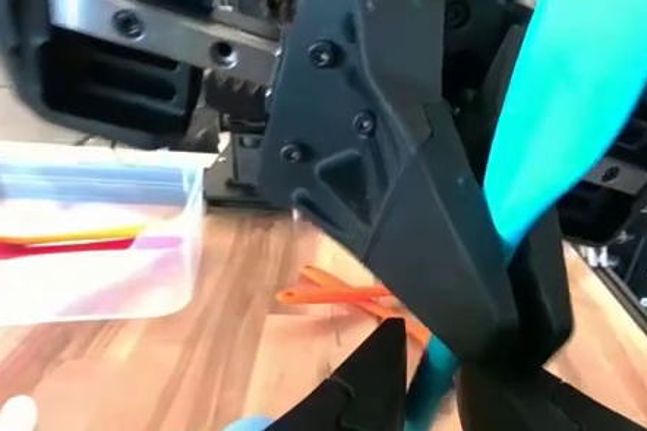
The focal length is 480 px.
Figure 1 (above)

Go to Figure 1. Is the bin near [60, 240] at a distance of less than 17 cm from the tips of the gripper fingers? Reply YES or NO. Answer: NO
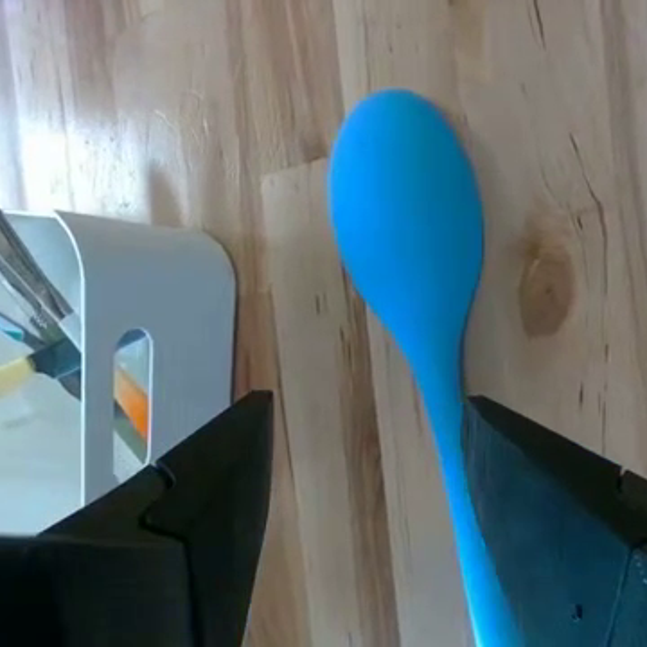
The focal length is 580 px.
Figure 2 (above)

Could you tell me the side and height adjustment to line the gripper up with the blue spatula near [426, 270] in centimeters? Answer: right by 2.8, then up by 0.7
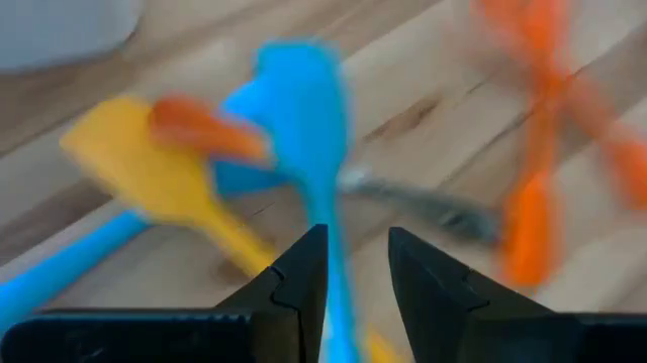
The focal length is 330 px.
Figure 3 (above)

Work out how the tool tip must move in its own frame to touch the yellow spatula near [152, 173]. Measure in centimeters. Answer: left by 8.9, then up by 1.0, then forward by 4.3
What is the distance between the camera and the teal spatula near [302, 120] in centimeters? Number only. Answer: 15.1
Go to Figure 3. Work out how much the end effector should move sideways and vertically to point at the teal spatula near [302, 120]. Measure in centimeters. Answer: left by 2.1, then up by 3.1
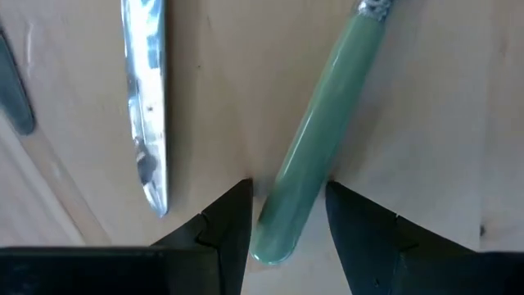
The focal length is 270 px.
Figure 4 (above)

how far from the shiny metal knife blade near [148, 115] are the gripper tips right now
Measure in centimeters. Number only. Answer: 6.3
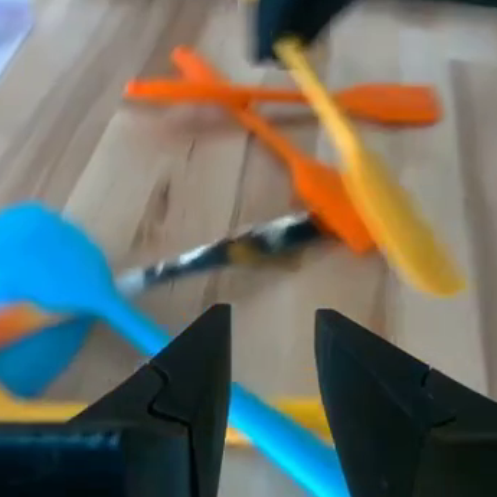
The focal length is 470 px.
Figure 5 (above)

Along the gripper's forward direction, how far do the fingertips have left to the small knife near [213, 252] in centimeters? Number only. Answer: 11.8
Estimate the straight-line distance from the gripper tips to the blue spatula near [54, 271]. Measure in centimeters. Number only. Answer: 12.4
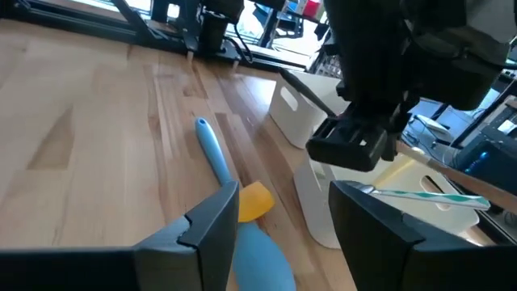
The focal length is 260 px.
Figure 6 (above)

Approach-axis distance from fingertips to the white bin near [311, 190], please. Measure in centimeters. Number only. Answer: 17.7
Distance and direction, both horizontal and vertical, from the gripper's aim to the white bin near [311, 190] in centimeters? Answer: right by 4.6, then down by 10.3
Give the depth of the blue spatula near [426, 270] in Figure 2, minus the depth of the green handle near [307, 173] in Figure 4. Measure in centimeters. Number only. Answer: 9.5
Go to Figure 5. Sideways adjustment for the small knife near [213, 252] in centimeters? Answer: left by 1.8
